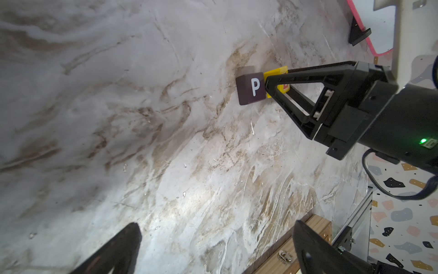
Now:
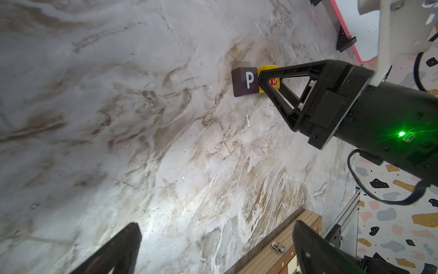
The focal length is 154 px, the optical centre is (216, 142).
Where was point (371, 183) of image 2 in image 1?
[385, 182]
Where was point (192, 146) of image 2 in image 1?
[193, 160]
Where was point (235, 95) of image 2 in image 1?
[241, 104]
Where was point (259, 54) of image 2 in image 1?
[263, 56]
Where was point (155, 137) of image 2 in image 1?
[154, 155]
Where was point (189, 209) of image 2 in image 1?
[192, 225]
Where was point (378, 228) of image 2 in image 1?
[392, 229]
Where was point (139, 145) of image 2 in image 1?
[137, 164]
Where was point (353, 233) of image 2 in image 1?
[365, 234]
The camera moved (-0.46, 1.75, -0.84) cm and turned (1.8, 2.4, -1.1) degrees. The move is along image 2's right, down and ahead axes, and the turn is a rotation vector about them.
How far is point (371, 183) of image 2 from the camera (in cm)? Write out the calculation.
In image 1: (385, 182)
Lens distortion: small
With the camera's turn undone = (385, 182) rotated by (-1.8, -2.4, 1.1) degrees = (372, 188)
Disparity in y = 188 − 183 = 5 px, too small to triangulate
Depth by eye ≈ 50.8 cm
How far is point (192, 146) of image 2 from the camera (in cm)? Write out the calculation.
In image 1: (193, 160)
Lens distortion: small
With the camera's turn undone = (193, 160) rotated by (-1.8, -2.4, 1.1) degrees = (186, 165)
Disparity in y = 165 − 146 = 19 px
Pixels from centre = 165 − 142 = 23 px
Depth = (focal length × move down − pixels from centre × move ahead) / disparity = (154 × 1.75 − 23 × (-0.84)) / 19 = (269.5 − (-19.32)) / 19 = 288.82 / 19 = 15.2 cm
